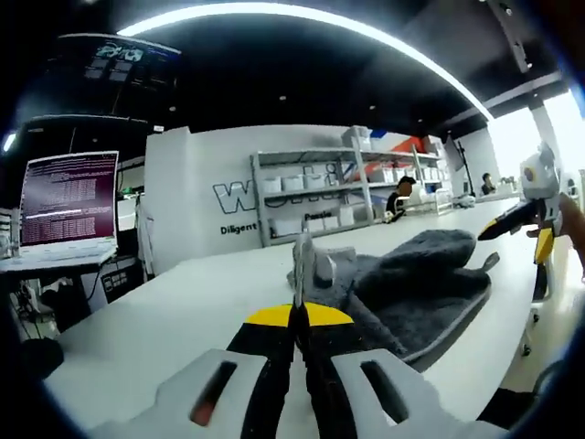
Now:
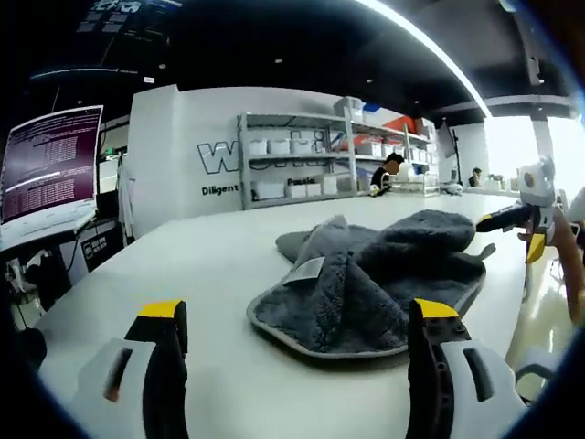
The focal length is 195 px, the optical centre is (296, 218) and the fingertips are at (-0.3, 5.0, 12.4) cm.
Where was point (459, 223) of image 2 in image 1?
[458, 239]
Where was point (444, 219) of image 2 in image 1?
[444, 236]
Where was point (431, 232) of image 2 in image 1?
[427, 253]
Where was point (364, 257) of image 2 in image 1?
[360, 286]
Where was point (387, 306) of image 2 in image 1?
[375, 330]
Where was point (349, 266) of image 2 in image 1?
[349, 295]
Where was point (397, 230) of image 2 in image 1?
[393, 256]
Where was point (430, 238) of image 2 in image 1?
[424, 259]
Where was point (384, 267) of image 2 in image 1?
[380, 293]
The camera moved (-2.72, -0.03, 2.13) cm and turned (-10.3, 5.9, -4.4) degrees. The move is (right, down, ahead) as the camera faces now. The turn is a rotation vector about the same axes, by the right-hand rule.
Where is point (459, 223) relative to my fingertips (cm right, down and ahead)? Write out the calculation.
In image 1: (458, 239)
Lens distortion: too large to triangulate
Depth ~ 19.5 cm
Right of the camera ~ 22.1 cm
Down from the camera ~ 0.7 cm
Offset = (right, down, depth) - fingertips = (22.1, 0.7, 19.5) - (-0.3, 5.0, 12.4) = (22.4, -4.3, 7.1) cm
If I closed now, would that point be between the fingertips? no
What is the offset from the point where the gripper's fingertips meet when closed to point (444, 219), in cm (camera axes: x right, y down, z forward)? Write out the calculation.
In image 1: (444, 236)
Lens distortion: too large to triangulate
Depth ~ 22.3 cm
Right of the camera ~ 21.6 cm
Down from the camera ~ 0.1 cm
Offset = (right, down, depth) - fingertips = (21.6, 0.1, 22.3) - (-0.3, 5.0, 12.4) = (21.9, -4.9, 9.9) cm
If I closed now, would that point be between the fingertips? no
